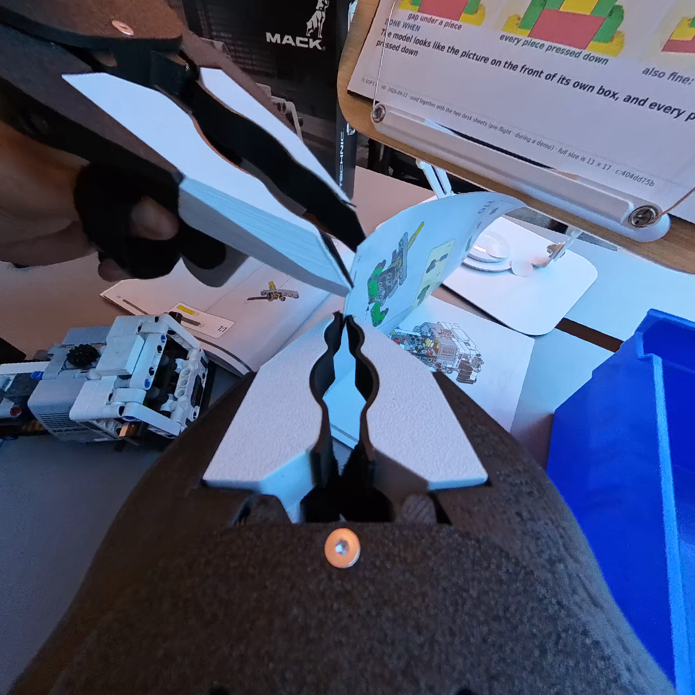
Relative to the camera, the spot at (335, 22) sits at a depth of 24 centimetres.
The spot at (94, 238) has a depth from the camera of 11 centimetres.
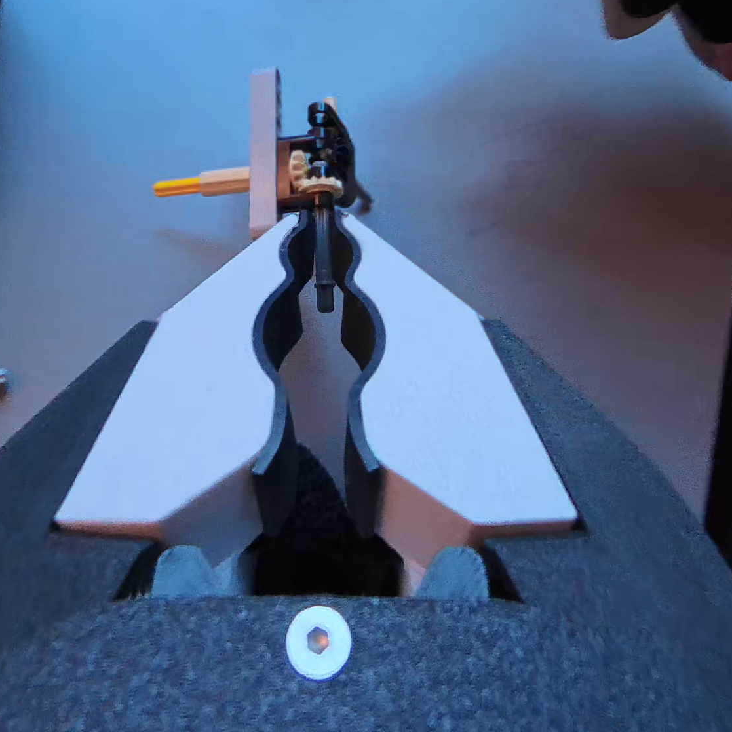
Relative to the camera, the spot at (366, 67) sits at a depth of 20 centimetres.
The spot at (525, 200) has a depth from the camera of 21 centimetres.
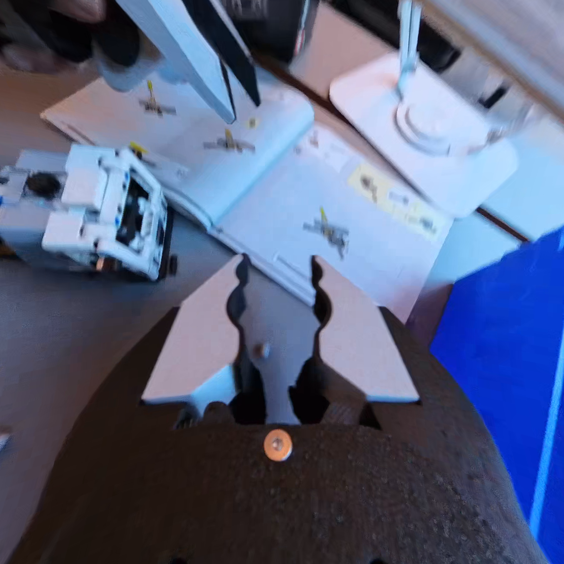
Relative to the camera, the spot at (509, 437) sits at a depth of 11 centimetres.
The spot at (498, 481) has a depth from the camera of 5 centimetres.
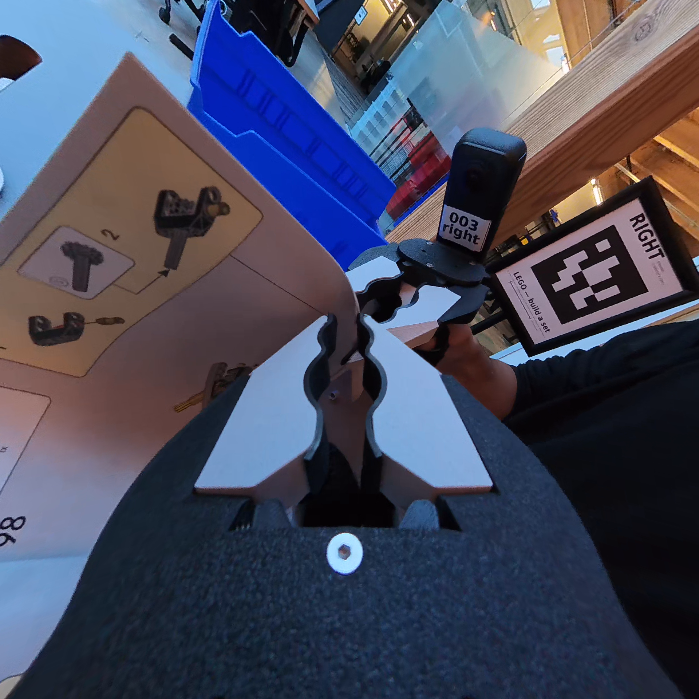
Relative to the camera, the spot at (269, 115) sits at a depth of 34 centimetres.
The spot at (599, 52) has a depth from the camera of 62 centimetres.
